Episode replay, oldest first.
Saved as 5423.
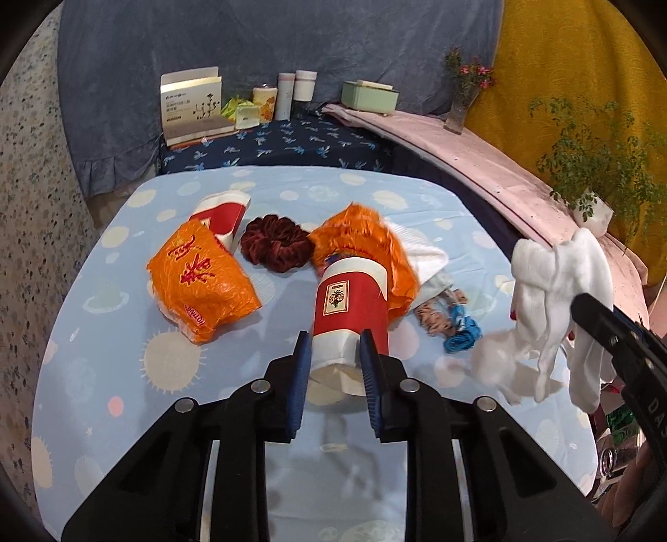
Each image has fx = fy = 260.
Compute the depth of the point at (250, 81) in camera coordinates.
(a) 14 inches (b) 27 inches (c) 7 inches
b

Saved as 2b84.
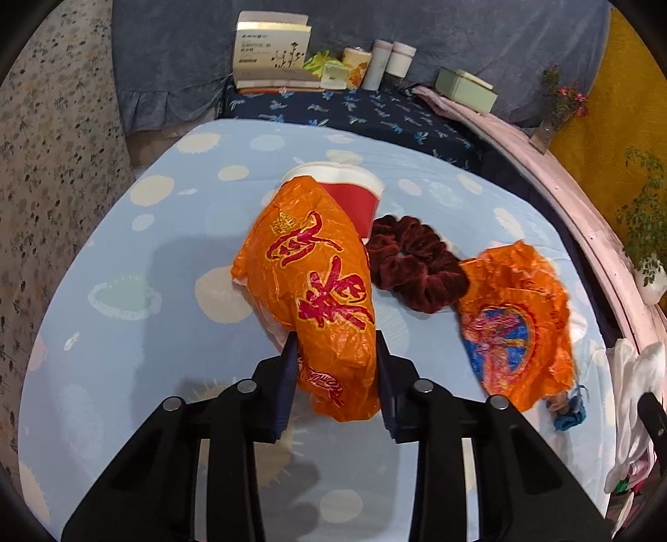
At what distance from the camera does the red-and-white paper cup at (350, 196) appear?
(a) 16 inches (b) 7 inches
b

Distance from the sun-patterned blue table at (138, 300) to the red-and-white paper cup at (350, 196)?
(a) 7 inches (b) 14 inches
a

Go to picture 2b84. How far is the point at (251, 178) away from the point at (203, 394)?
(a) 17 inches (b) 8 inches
b

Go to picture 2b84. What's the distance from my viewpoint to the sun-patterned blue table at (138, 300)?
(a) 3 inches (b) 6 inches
b

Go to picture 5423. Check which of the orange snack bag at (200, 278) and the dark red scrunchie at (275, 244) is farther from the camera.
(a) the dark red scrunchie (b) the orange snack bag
a

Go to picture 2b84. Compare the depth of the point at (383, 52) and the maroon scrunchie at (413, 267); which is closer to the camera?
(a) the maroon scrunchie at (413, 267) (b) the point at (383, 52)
a

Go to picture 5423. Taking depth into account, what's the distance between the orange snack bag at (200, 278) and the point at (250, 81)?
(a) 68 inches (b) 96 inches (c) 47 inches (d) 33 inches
d

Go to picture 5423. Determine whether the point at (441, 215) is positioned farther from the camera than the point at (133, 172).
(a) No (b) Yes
a

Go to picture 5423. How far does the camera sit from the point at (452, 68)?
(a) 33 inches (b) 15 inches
a

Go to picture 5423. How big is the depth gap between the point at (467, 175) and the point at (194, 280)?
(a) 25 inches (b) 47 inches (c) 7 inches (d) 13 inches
d

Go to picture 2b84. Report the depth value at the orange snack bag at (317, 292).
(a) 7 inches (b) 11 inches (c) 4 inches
c

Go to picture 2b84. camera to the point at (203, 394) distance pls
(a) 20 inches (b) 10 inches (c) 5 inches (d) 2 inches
c

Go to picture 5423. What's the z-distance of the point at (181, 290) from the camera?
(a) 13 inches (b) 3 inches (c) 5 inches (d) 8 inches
d

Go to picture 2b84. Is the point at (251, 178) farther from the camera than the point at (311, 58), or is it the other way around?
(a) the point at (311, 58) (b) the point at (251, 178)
a

